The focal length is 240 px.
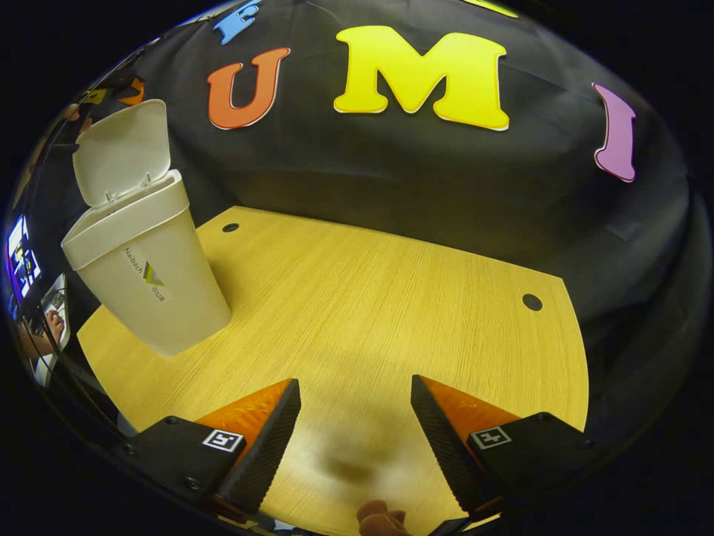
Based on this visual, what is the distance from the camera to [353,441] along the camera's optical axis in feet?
0.828

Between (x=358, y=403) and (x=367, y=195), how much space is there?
510mm

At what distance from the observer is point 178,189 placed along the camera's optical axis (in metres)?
0.226

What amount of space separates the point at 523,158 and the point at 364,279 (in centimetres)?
46.0

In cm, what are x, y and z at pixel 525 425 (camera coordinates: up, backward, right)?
(-7.4, -6.0, 7.1)

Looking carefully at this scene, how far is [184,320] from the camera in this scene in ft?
1.096

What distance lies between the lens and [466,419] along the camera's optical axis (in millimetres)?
84

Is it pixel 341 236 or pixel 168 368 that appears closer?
pixel 168 368

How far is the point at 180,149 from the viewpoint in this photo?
64.5 cm

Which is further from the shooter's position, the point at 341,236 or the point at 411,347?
the point at 341,236

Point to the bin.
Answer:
(140, 260)

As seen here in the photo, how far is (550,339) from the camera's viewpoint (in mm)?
371

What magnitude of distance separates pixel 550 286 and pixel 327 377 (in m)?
0.612

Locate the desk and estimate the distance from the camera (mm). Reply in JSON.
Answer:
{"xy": [370, 312], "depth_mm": 433}

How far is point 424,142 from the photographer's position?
427 mm

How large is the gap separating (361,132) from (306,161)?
0.176 meters

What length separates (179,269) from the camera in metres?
0.284

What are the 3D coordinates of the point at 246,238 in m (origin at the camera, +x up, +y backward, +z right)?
(0.100, -0.649, -0.324)

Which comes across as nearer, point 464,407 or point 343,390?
point 464,407
